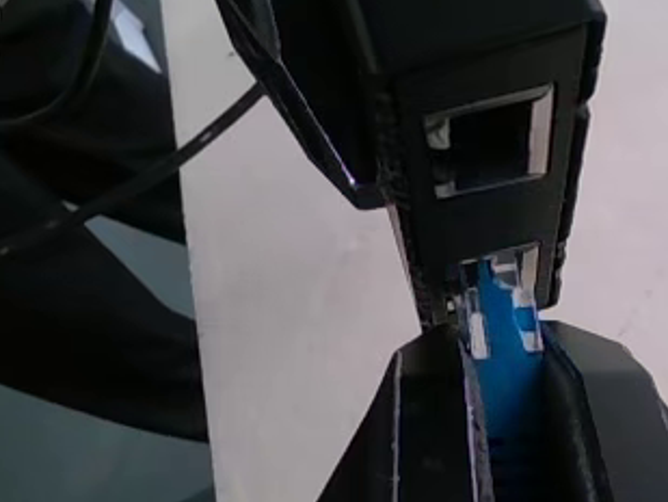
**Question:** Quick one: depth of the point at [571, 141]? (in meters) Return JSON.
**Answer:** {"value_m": 0.086}

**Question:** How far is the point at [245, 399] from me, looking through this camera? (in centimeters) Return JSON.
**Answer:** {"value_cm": 31.6}

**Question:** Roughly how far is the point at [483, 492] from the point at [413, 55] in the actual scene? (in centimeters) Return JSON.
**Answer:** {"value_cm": 3.9}

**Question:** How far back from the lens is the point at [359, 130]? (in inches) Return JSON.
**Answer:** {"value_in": 4.0}

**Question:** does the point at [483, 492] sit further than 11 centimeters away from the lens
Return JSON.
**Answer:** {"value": false}

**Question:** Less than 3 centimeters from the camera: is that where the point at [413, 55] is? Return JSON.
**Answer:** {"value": false}

